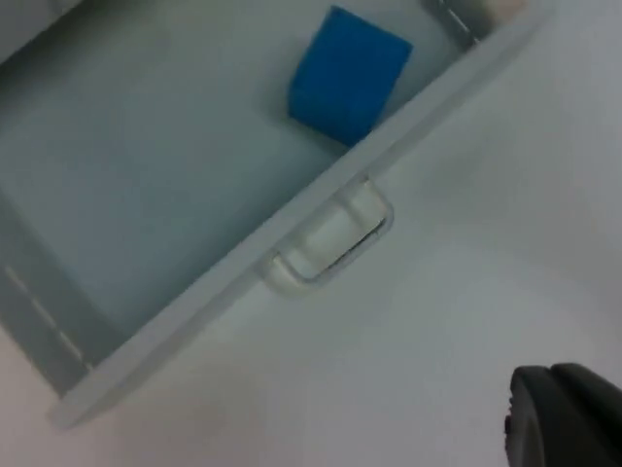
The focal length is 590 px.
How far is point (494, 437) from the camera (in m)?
0.32
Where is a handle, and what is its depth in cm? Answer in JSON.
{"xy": [303, 282], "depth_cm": 35.3}
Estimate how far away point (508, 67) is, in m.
0.38
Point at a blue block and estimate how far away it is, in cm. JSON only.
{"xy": [351, 67], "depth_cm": 32.8}
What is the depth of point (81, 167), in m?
0.37
